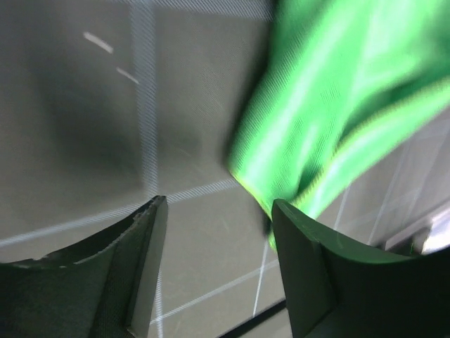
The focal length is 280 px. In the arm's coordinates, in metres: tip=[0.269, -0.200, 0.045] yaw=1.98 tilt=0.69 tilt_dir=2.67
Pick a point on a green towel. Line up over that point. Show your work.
Green towel: at (338, 99)
Going straight down, the gripper lands at: (190, 179)
Gap right in the image ≈ 0.103 m
Gap up in the image ≈ 0.044 m
Image right, in the arm's axes = (cos(yaw), sin(yaw)) = (cos(1.98), sin(1.98)) = (-0.398, 0.917)
Image up, in the arm's axes = (-sin(yaw), cos(yaw)) = (-0.917, -0.398)
Move = gap right × image right + gap up × image up = 0.103 × (-0.398, 0.917) + 0.044 × (-0.917, -0.398) = (-0.081, 0.077) m
Goal = tip + move = (0.269, -0.200) + (-0.081, 0.077) = (0.188, -0.123) m
Distance to move = √((-0.081)² + 0.077²) = 0.112 m
Already lined up (within 0.02 m)? 0.112 ≥ 0.02, so no
